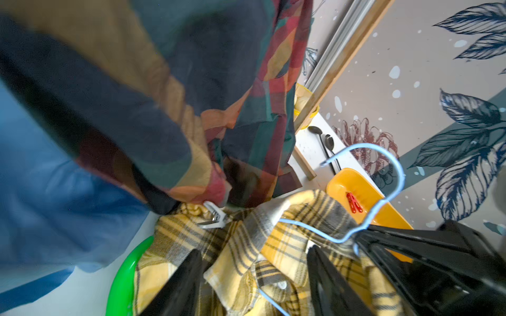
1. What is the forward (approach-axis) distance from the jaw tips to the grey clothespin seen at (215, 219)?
11.5cm
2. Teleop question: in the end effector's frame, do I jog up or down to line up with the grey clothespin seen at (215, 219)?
down
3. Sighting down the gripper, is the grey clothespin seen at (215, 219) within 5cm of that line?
no
